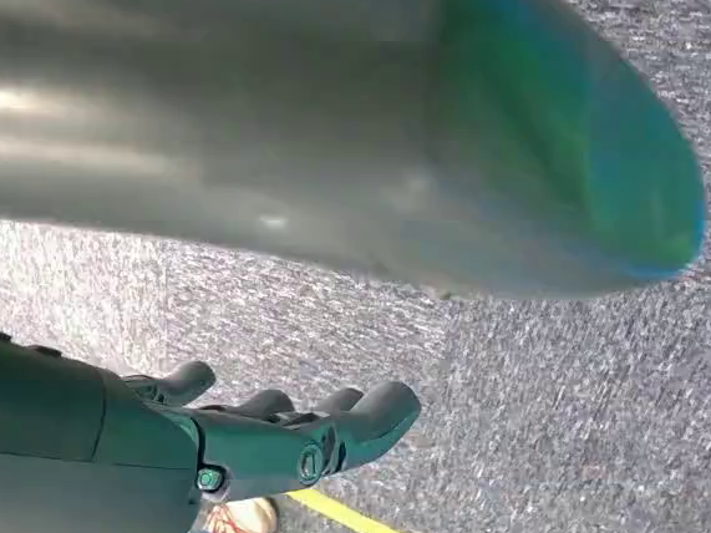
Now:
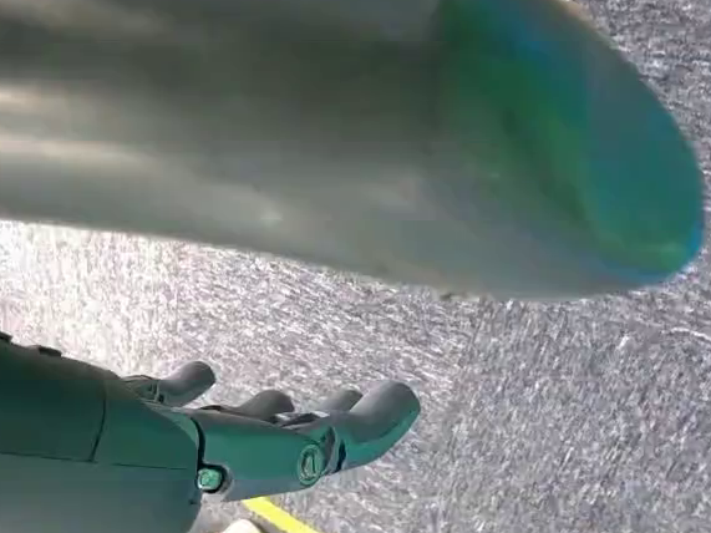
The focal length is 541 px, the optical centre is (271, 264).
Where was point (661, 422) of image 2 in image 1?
[648, 353]
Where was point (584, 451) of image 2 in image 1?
[576, 388]
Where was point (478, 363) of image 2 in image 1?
[468, 310]
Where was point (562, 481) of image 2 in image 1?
[556, 420]
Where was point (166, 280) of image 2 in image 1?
[153, 257]
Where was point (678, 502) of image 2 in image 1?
[667, 429]
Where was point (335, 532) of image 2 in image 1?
[339, 491]
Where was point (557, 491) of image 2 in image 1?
[551, 430]
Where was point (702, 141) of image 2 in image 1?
[675, 69]
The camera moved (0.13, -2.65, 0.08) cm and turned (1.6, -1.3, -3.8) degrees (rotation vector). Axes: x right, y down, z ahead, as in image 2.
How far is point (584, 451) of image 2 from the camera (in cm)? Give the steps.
In image 1: (576, 388)
Lens distortion: small
Without the rotation = (576, 388) rotated by (-1.6, 1.3, 3.8) degrees = (585, 427)
Shift in y = 427 - 451 = -24 px
Pixels from centre = 427 - 264 = 163 px
Depth = (focal length * move down - pixels from centre * move ahead) / shift = (541 * (-2.65) - 163 * 0.08) / (-24) = (-1433.65 - 13.04) / (-24) = -1446.69 / (-24) = 60.3 cm
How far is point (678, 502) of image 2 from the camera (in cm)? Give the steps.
In image 1: (667, 429)
Lens distortion: small
Without the rotation = (667, 429) rotated by (-1.6, 1.3, 3.8) degrees = (677, 476)
Shift in y = 476 - 502 = -26 px
Pixels from centre = 476 - 264 = 212 px
Depth = (focal length * move down - pixels from centre * move ahead) / shift = (541 * (-2.65) - 212 * 0.08) / (-26) = (-1433.65 - 16.96) / (-26) = -1450.61 / (-26) = 55.8 cm
